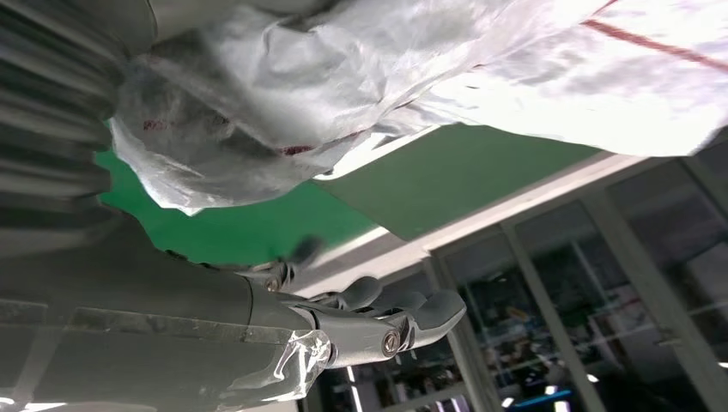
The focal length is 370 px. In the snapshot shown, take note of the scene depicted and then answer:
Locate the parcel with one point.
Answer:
[428,77]

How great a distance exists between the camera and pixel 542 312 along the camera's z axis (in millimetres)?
2525

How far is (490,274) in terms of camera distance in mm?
2776

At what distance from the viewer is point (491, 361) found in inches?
101.99

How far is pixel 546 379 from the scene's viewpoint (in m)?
2.423

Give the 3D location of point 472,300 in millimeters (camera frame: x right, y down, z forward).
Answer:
(825, 676, 2783)

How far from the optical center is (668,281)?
227.2 cm

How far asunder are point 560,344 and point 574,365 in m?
0.141

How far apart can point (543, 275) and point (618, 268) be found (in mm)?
452

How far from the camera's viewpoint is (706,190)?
90.48 inches

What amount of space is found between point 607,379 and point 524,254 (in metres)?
0.906

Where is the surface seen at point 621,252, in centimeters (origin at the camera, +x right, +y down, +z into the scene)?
(168.4, 27.3, 239.4)

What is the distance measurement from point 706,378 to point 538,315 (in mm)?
880

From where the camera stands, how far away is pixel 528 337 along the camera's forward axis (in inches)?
99.95

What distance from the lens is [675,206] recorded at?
2351 mm
